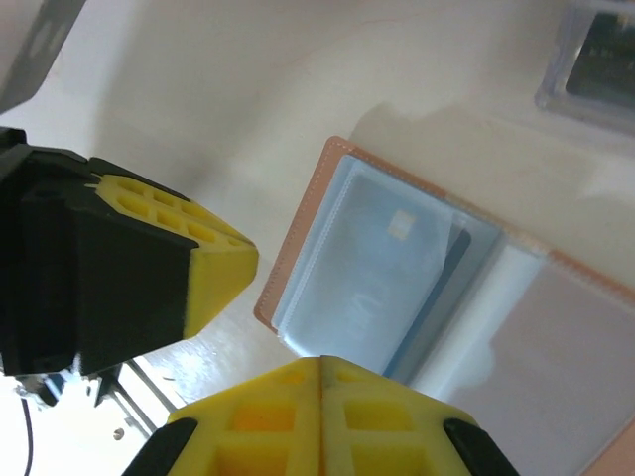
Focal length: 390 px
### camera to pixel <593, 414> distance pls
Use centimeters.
I'd estimate 12.6cm.

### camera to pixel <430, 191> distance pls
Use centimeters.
I'd estimate 15.9cm.

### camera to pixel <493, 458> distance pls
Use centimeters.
I'd estimate 5.4cm.

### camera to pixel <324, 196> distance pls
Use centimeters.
I'd estimate 17.7cm.

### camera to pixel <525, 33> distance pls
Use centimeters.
I'd estimate 13.8cm.

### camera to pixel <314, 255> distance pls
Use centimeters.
I'd estimate 17.9cm.

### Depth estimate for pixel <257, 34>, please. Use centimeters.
20.2cm, roughly.

